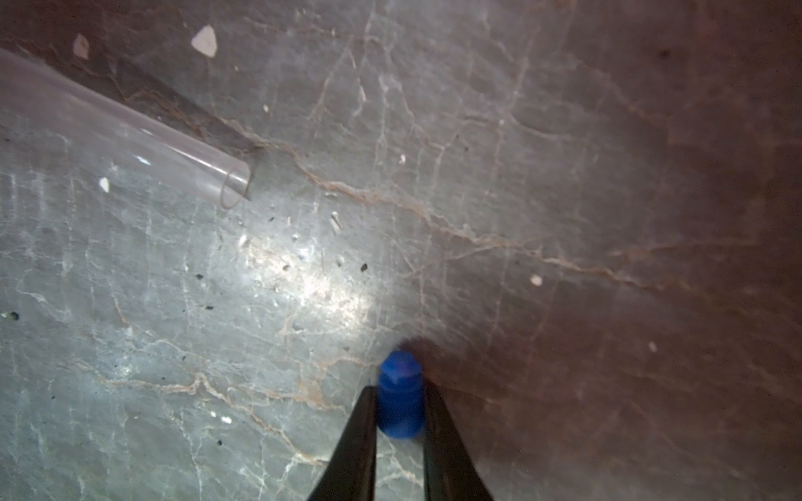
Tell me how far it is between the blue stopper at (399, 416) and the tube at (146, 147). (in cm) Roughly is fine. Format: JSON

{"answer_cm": 12}

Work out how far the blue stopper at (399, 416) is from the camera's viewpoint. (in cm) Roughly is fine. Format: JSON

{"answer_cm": 9}

